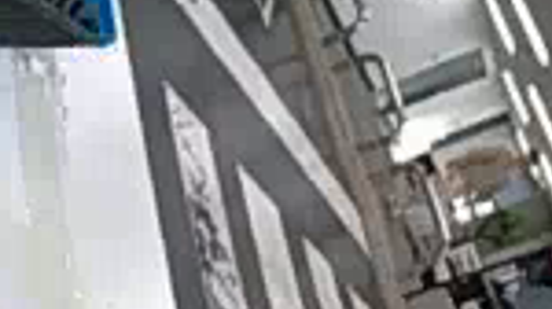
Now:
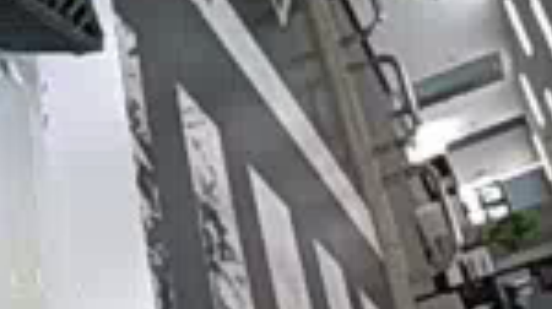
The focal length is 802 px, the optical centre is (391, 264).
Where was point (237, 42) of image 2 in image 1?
[223, 43]
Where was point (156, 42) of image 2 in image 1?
[144, 43]
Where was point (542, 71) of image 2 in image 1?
[525, 67]
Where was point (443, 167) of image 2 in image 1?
[428, 165]
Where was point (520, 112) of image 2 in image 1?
[504, 108]
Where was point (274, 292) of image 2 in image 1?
[266, 291]
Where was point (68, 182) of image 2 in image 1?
[88, 170]
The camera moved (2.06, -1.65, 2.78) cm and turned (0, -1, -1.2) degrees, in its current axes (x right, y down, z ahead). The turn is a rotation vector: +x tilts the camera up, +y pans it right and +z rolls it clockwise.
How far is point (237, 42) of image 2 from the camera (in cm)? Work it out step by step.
Same point in image 1: (223, 43)
Lens distortion: small
Corrected for the turn = (223, 43) rotated by (0, 1, 1.2) degrees = (242, 40)
Shift in x = 242 − 237 = 5 px, too small to triangulate
Estimated depth ≈ 472.3 cm
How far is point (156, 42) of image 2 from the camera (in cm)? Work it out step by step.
Same point in image 1: (144, 43)
Lens distortion: small
Corrected for the turn = (144, 43) rotated by (0, 1, 1.2) degrees = (164, 39)
Shift in x = 164 − 156 = 8 px, too small to triangulate
Estimated depth ≈ 339.7 cm
